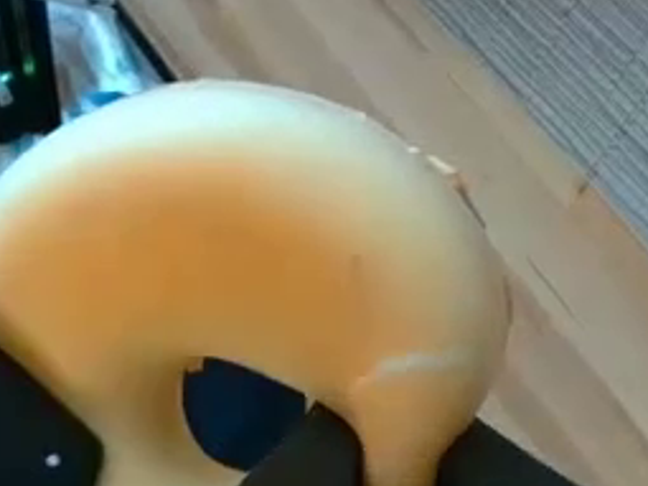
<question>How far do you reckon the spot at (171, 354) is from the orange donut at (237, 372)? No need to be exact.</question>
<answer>0.01 meters</answer>
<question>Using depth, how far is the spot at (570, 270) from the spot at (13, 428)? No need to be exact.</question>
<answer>0.24 meters</answer>
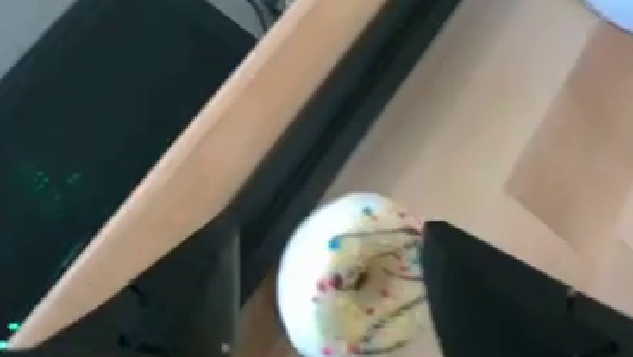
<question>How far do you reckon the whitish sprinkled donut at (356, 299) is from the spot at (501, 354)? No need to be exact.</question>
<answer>0.07 meters</answer>
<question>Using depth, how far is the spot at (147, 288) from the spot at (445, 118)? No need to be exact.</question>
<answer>0.14 meters</answer>
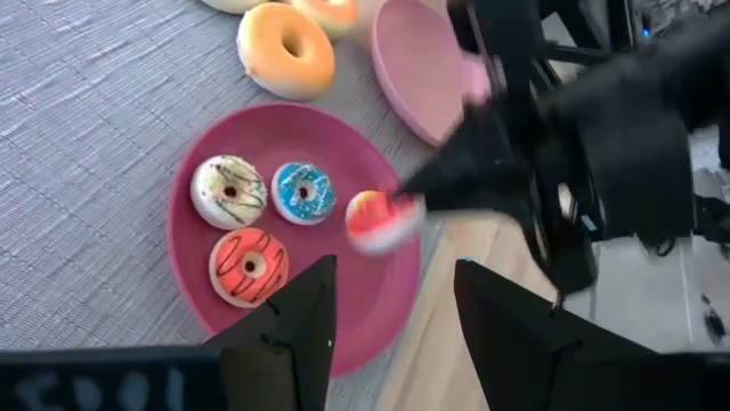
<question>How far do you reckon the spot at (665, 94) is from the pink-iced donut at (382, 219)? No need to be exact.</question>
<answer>0.15 meters</answer>
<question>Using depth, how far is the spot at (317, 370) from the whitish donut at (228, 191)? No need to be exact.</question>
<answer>0.19 meters</answer>
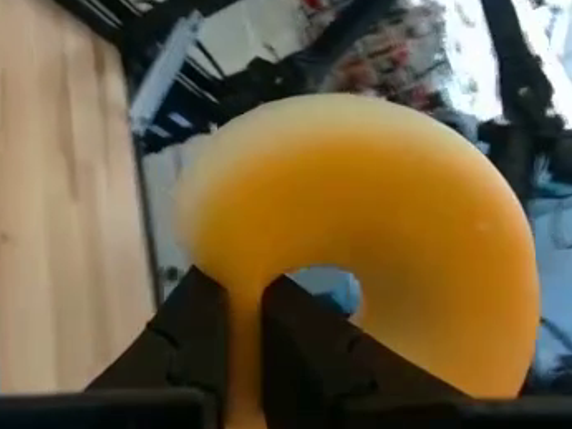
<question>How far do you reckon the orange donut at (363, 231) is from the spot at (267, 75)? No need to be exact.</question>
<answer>0.73 meters</answer>
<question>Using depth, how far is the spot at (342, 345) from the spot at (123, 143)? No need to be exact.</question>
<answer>0.52 meters</answer>
